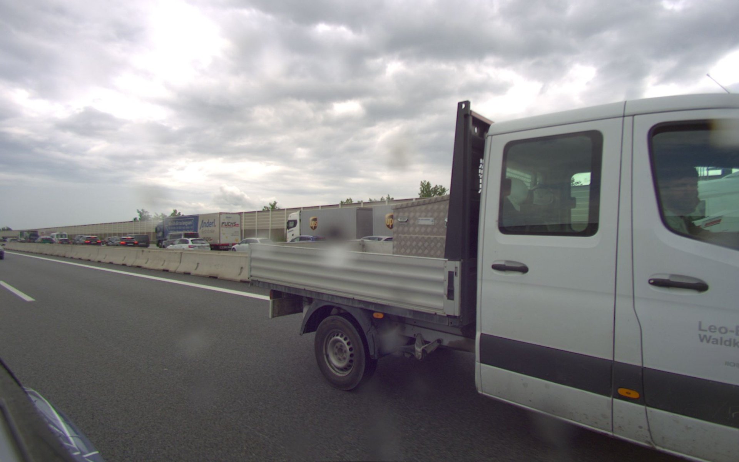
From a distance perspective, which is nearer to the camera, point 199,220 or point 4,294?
point 4,294

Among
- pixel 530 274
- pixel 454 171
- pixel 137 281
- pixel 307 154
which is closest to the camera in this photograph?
pixel 530 274

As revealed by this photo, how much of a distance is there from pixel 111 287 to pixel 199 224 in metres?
32.9

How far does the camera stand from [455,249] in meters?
2.85

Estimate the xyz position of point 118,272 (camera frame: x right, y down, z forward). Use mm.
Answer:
(-10460, 1778, 16371)

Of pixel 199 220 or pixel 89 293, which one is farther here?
pixel 199 220

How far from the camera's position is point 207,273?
13.4 m

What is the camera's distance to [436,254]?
2.90 m

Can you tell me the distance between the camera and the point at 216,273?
42.6ft

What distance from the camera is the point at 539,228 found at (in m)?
2.55

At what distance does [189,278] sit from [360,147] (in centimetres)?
1211

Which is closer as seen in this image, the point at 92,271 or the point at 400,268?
the point at 400,268

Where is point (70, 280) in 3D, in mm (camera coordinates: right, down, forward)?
(-10313, 1735, 13511)

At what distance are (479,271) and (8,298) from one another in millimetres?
11907

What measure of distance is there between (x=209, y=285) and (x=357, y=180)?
9.39 meters

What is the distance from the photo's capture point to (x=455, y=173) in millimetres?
4568

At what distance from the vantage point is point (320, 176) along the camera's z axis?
399 centimetres

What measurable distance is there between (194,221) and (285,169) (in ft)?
141

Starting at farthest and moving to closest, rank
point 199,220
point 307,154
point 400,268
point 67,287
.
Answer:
point 199,220, point 67,287, point 307,154, point 400,268

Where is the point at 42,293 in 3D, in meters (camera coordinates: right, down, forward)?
(-8.64, 1.67, 10.31)

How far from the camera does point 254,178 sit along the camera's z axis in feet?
14.5

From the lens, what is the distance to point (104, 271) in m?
17.2

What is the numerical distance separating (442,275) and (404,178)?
0.92 metres
